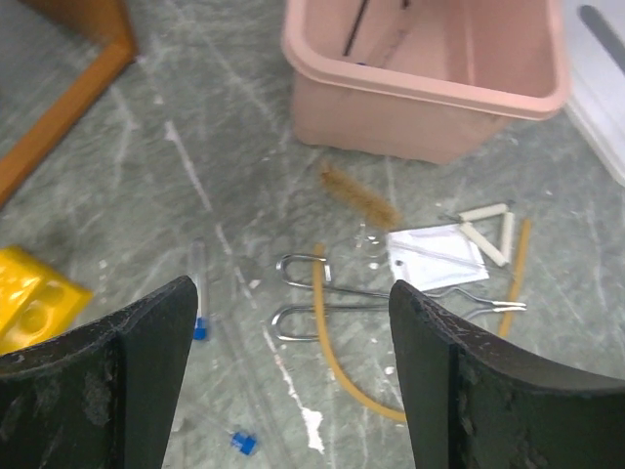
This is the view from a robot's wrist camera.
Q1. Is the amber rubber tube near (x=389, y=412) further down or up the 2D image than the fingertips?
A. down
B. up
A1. A

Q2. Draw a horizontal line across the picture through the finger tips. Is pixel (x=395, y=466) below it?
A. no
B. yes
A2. B

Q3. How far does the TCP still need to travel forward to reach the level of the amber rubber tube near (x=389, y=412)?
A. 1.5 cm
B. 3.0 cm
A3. B

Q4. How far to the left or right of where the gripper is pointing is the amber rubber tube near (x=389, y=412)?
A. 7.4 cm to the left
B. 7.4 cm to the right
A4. B

